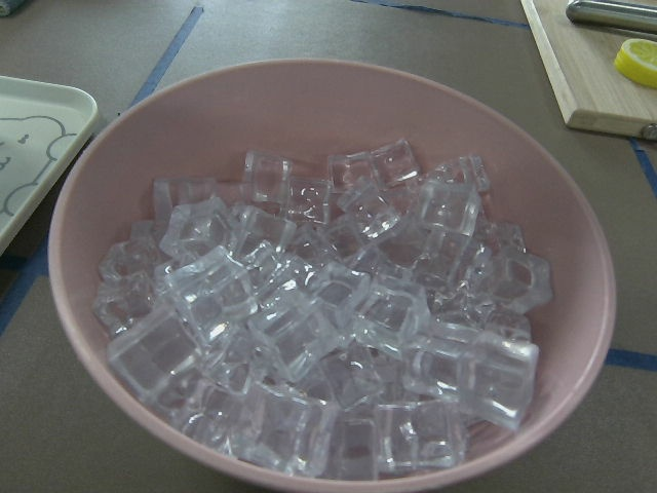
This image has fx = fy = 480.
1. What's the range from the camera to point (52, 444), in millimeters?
205 mm
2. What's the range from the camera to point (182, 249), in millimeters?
196 mm
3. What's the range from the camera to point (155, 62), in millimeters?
398 mm
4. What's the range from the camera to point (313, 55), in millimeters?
429 mm
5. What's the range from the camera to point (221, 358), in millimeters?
166 mm
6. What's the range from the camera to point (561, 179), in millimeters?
211 mm
